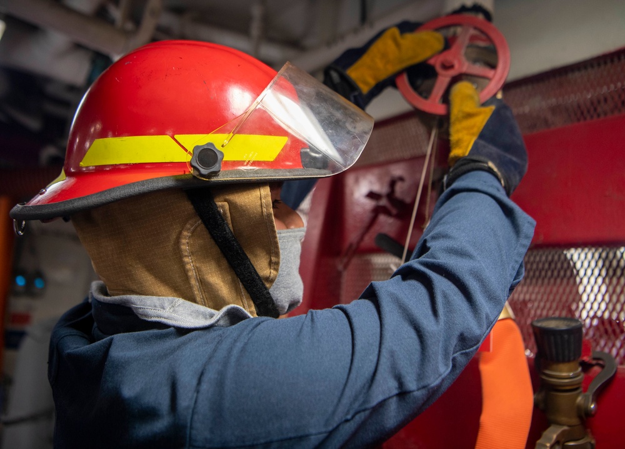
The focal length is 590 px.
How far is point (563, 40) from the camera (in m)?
0.855
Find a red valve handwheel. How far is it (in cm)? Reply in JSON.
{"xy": [459, 62], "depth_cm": 79.5}
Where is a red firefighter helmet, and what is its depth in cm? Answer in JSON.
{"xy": [198, 128], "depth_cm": 66.8}
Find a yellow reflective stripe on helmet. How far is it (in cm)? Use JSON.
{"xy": [175, 152], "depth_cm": 65.7}
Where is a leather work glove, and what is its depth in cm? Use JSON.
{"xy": [380, 61], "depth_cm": 87.3}
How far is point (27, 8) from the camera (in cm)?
113.7
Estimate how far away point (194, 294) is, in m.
0.671
